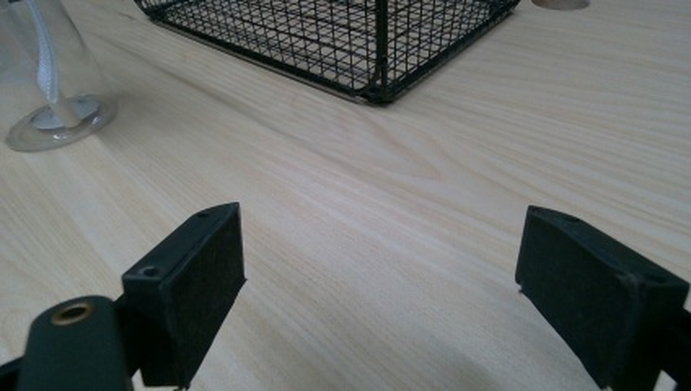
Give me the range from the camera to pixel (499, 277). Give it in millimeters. 137 millimeters
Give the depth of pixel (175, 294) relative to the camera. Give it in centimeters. 6.2 centimeters
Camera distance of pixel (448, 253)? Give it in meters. 0.146 meters
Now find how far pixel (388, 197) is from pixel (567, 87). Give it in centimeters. 15.3 centimeters
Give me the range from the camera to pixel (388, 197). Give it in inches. 6.7 inches
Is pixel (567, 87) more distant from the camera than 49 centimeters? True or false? False
